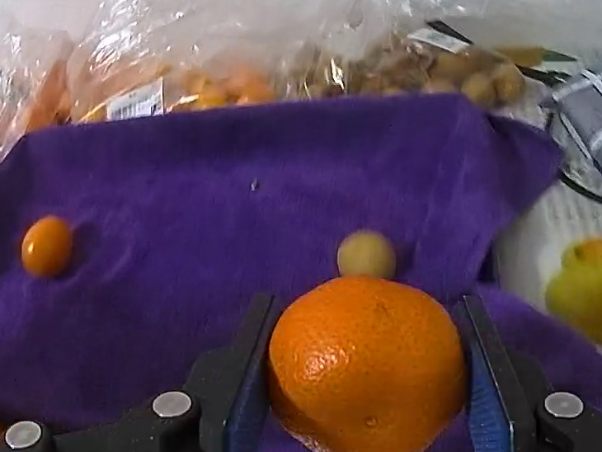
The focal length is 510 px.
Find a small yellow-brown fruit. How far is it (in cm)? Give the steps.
Pixel: (366, 254)
Edge pixels: (336, 253), (396, 256)
Apparent span = sqrt((396 - 336)^2 + (256 - 253)^2) = 60 px
Physical span ≈ 2.6 cm
Distance from the camera = focal length * physical span / apparent span = 510 * 2.6 / 60 = 22.1 cm
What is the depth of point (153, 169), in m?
0.316
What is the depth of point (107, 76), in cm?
34.9
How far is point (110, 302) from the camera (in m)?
0.238
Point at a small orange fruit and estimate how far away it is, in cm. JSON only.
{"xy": [46, 246], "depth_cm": 24.5}
